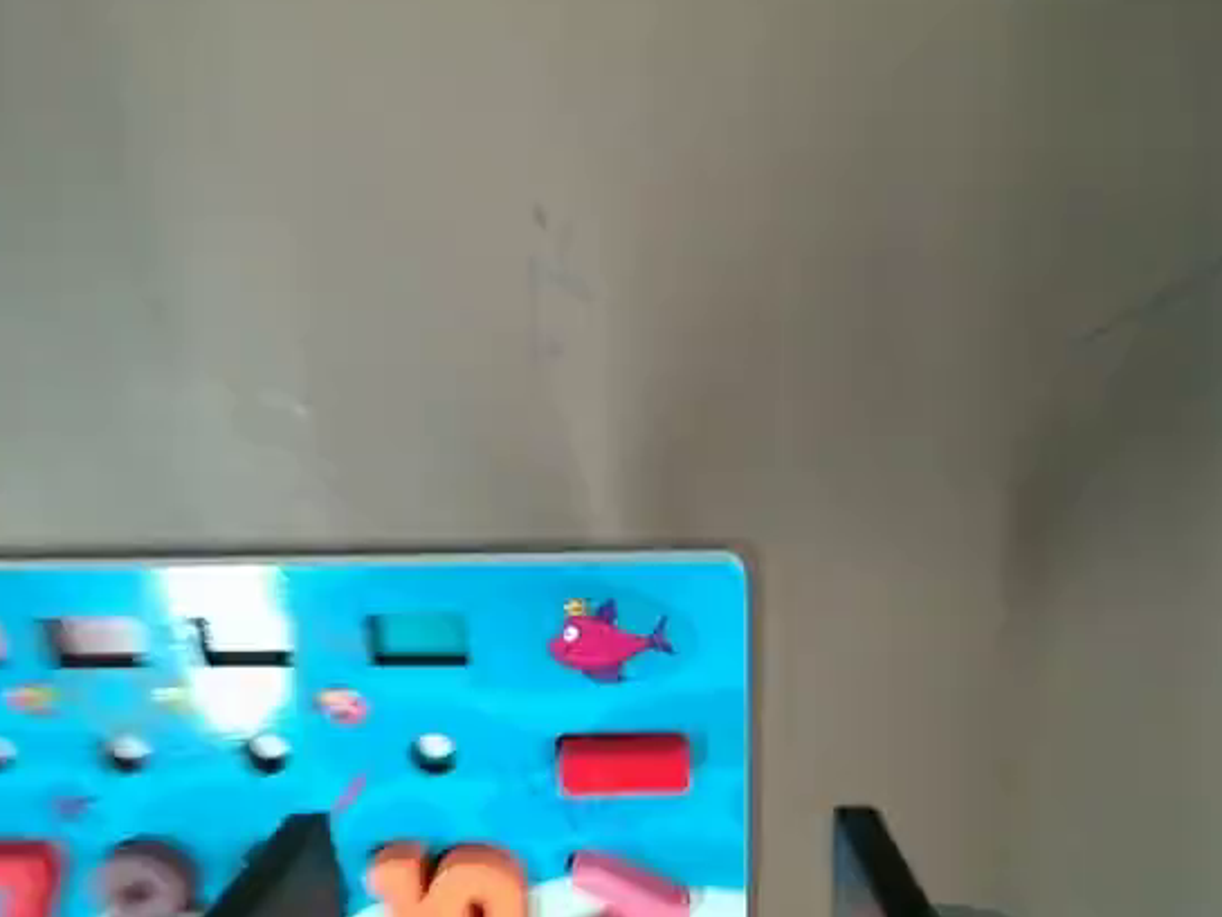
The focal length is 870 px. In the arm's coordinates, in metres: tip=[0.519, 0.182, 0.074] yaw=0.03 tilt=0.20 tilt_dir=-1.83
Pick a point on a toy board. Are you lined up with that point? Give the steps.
Toy board: at (513, 731)
Where the gripper would land: (621, 643)
Offset right in the image ≈ -0.030 m
Offset up in the image ≈ -0.027 m
Image right, in the arm's axes = (cos(yaw), sin(yaw)) = (cos(0.03), sin(0.03)) = (1.000, 0.030)
Image up, in the arm's axes = (-sin(yaw), cos(yaw)) = (-0.030, 1.000)
Move = offset right · image right + offset up · image up = -0.030 · (1.000, 0.030) + (-0.027) · (-0.030, 1.000) = (-0.029, -0.028) m
Target = tip + move = (0.519, 0.182) + (-0.029, -0.028) = (0.490, 0.154) m
Length of the move = √((-0.029)² + (-0.028)²) = 0.040 m
Lined up (within 0.02 m)? 0.040 ≥ 0.02, so no
